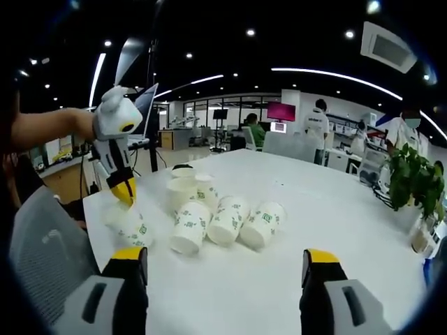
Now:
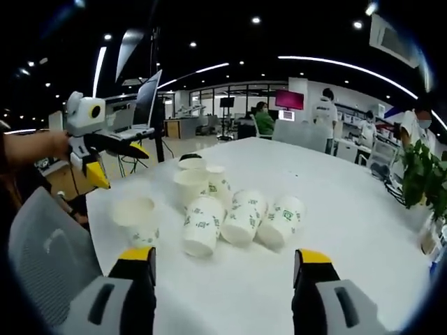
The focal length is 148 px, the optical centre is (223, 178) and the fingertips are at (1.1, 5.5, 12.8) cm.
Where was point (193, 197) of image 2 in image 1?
[183, 202]
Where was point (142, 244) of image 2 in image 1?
[134, 244]
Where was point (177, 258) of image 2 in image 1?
[166, 256]
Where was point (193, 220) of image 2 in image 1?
[182, 221]
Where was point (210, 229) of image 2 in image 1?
[197, 229]
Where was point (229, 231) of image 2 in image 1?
[214, 232]
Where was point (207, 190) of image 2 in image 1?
[195, 196]
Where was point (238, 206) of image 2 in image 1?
[222, 209]
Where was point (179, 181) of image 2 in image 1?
[171, 187]
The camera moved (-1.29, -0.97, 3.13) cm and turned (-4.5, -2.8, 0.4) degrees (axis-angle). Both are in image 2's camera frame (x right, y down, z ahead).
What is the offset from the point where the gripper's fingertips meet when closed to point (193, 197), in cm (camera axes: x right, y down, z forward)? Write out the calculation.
Match in image 1: (183, 202)
Lens distortion: small
With the camera's turn undone = (183, 202) rotated by (4.5, 2.8, -0.4) degrees = (191, 190)
Shift in y = 190 - 197 = -7 px, too small to triangulate
Estimated depth ≈ 27.6 cm
Right of the camera = (x - centre x) * depth / focal length = (193 - 223) * 27.6 / 148 = -5.6 cm
Down from the camera = (y - centre y) * depth / focal length = (197 - 178) * 27.6 / 148 = 3.5 cm
Offset = (right, down, depth) - fingertips = (-5.6, 3.5, 27.6) - (1.1, 5.5, 12.8) = (-6.7, -2.0, 14.8) cm
Would closing now pinch that exact spot? no
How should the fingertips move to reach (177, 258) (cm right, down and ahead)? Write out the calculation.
Match in image 1: (166, 256)
Lens distortion: too large to triangulate
Estimated depth ≈ 20.5 cm
Right of the camera ≈ -7.4 cm
Down from the camera ≈ 12.9 cm
Offset = (right, down, depth) - fingertips = (-7.4, 12.9, 20.5) - (1.1, 5.5, 12.8) = (-8.5, 7.4, 7.7) cm
Would closing now pinch that exact spot? no
